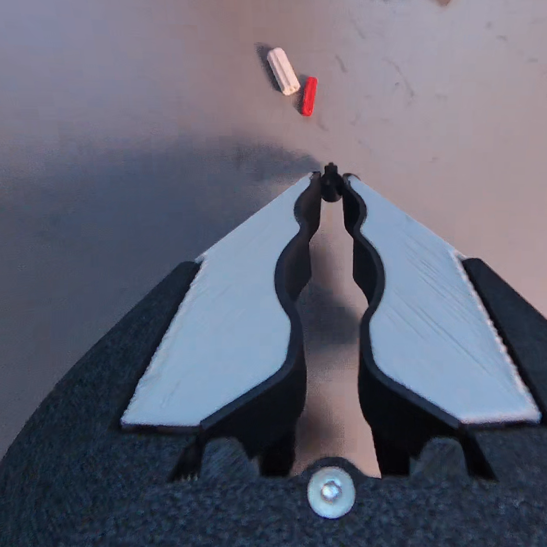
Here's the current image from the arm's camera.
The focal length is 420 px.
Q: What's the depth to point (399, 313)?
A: 8.1 centimetres
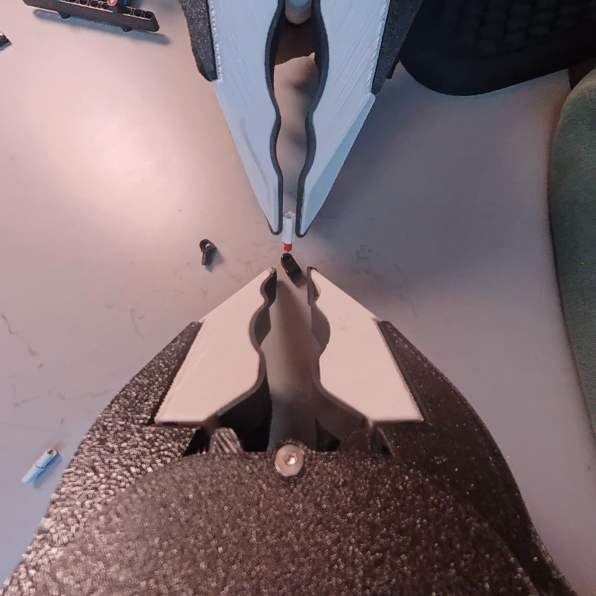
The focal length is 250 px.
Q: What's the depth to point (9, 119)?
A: 17.4 centimetres
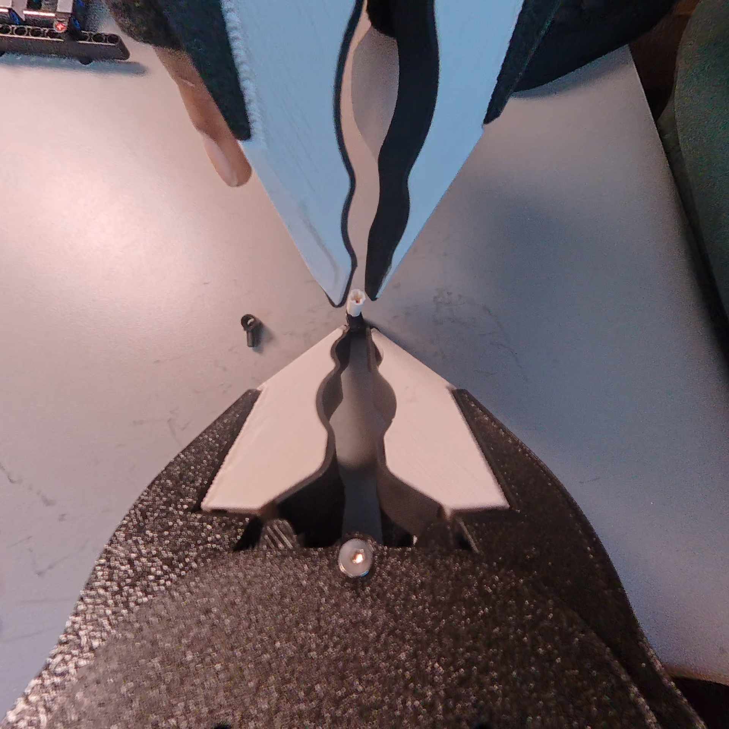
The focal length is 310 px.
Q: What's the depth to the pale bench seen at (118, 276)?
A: 15.4 centimetres
